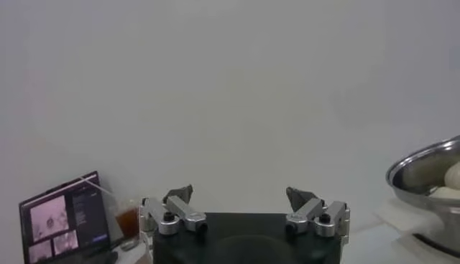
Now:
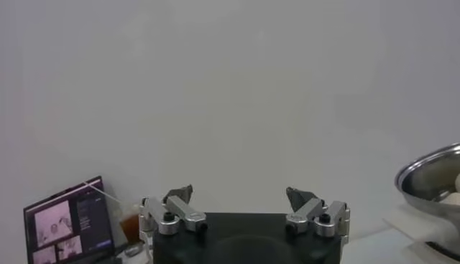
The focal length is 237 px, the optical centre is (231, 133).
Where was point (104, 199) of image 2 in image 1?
[100, 194]
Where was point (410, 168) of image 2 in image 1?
[401, 164]
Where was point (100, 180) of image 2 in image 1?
[96, 175]
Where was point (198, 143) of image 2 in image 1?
[194, 139]
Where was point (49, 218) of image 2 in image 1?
[44, 213]
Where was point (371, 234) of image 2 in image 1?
[364, 229]
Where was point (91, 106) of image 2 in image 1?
[87, 101]
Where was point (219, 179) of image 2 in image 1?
[215, 175]
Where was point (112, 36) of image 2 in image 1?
[108, 31]
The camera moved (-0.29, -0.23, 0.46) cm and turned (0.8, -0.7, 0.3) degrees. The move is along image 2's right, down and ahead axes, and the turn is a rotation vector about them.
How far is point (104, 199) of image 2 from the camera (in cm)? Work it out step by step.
Same point in image 1: (100, 194)
Lens distortion: small
With the camera's turn undone = (100, 194) rotated by (-0.8, 0.7, -0.3) degrees = (104, 198)
Disparity in y = 198 - 199 = -1 px, too small to triangulate
Depth by eye ≈ 80.2 cm
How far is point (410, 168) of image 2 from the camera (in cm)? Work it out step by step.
Same point in image 1: (401, 164)
Lens distortion: small
With the camera's turn undone = (401, 164) rotated by (-0.8, 0.7, -0.3) degrees = (406, 167)
Disparity in x = 406 - 410 = -4 px, too small to triangulate
Depth by eye ≈ 42.9 cm
